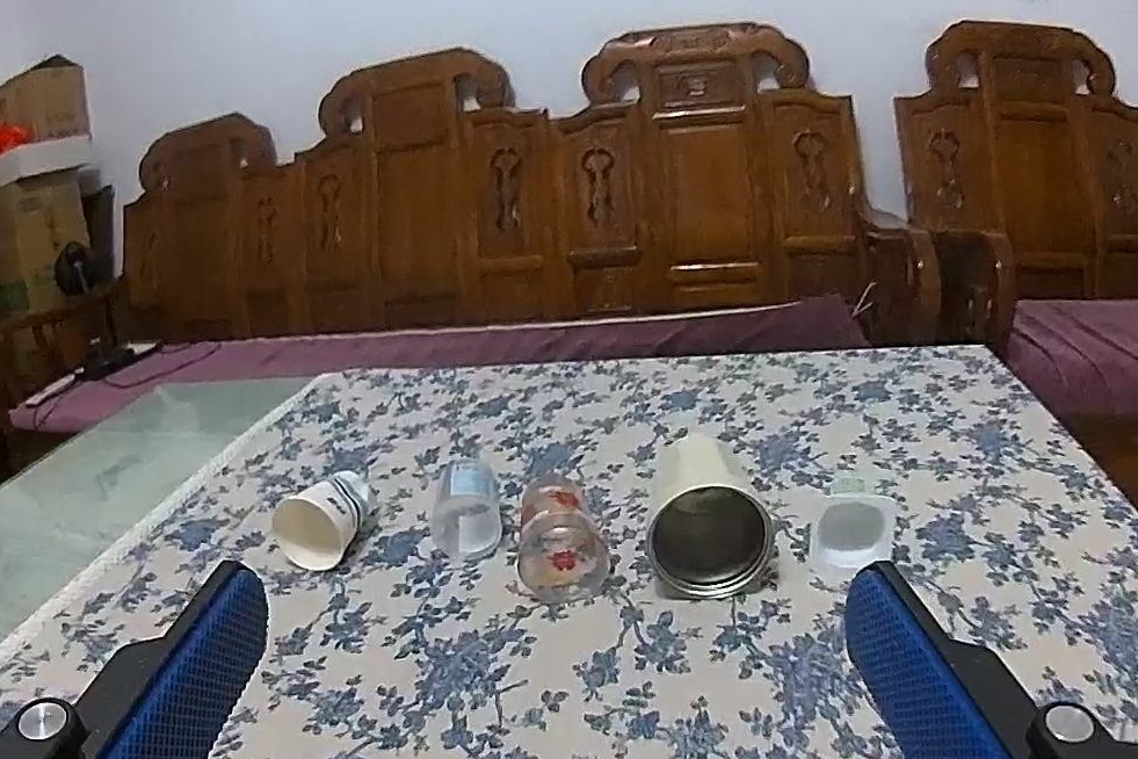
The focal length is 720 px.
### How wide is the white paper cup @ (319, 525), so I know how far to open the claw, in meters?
0.069 m

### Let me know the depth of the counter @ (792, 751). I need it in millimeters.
346 mm

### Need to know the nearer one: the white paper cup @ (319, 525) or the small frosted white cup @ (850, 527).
the small frosted white cup

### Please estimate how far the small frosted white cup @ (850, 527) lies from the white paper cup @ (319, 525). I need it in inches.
16.8 in

